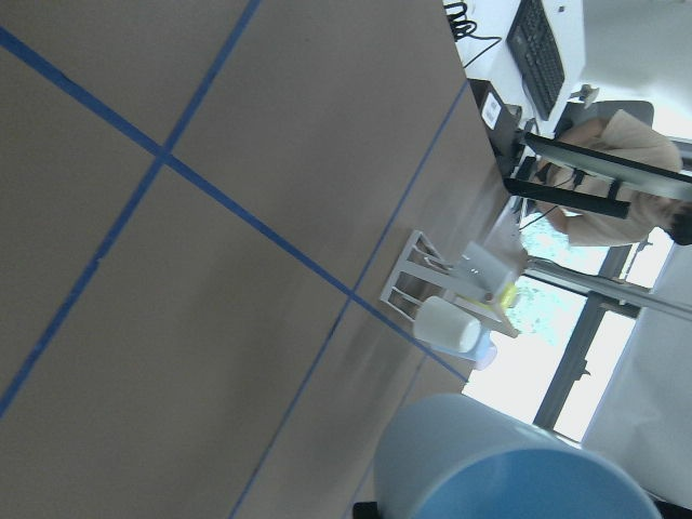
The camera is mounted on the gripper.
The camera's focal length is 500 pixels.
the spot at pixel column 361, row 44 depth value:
59.0 cm
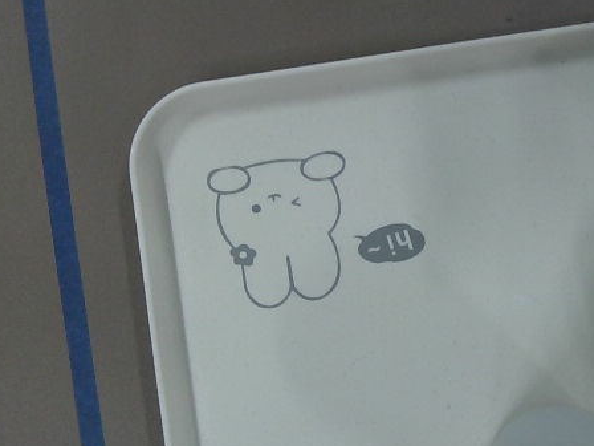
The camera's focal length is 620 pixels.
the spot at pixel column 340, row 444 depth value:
25.8 cm
